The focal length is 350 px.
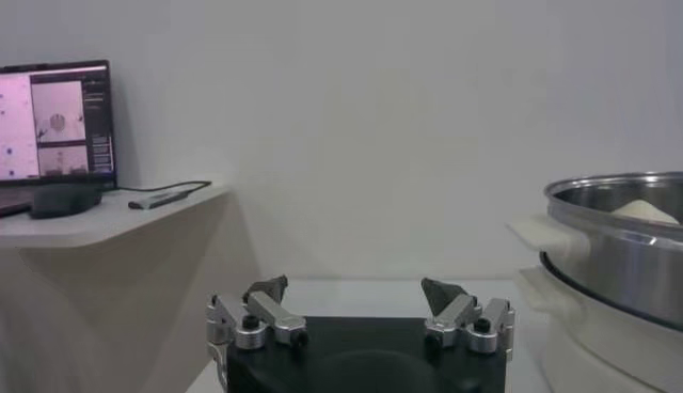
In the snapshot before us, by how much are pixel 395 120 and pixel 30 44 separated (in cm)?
77.8

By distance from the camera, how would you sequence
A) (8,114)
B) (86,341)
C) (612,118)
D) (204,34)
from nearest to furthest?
(612,118) → (204,34) → (8,114) → (86,341)

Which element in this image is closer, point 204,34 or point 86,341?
point 204,34

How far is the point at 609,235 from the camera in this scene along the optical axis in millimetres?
277

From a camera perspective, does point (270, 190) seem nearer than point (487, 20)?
No

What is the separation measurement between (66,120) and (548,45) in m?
0.922

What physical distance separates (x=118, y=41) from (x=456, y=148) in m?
0.697

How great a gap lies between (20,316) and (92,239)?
0.731 meters

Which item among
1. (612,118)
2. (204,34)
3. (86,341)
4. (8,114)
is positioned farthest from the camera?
(86,341)

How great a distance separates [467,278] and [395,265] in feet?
0.458

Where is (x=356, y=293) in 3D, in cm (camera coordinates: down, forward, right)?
(17.4, 64.6, 2.5)

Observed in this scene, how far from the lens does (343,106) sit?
2.137 feet

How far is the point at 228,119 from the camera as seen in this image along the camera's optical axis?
690mm

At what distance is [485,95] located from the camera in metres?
0.612

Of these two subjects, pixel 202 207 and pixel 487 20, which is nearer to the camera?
pixel 487 20

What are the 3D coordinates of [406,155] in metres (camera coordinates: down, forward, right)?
(-0.079, 0.650, 0.116)

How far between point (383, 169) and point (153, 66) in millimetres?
503

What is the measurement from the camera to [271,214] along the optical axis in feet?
2.338

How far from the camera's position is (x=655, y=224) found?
0.250 meters

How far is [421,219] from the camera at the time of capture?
667 millimetres

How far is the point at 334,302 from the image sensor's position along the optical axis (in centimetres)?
61.7

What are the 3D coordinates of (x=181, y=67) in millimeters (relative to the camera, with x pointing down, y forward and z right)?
(-256, 687, -318)

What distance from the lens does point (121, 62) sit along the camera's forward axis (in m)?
0.706
